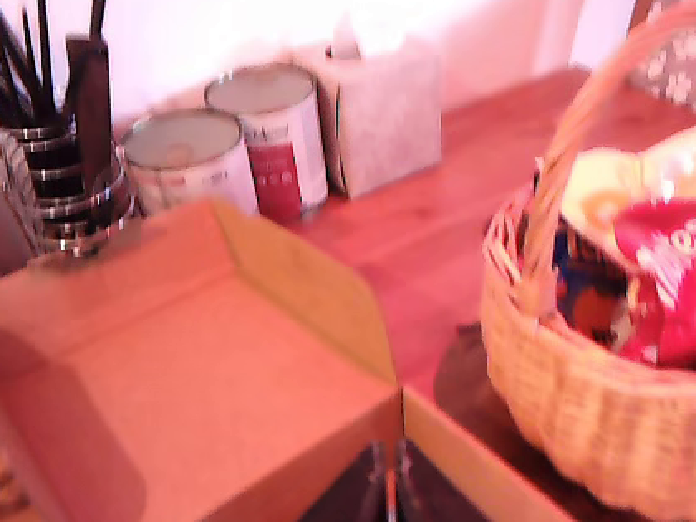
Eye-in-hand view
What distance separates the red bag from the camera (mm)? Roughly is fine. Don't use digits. Three hundred ninety-four millimetres.
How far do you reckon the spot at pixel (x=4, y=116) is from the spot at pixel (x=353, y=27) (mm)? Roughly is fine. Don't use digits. Three hundred seven millimetres.
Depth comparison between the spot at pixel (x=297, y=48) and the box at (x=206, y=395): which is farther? The spot at pixel (x=297, y=48).
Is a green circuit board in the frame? No.
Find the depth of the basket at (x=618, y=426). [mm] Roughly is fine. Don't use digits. Three hundred seventy-seven millimetres.
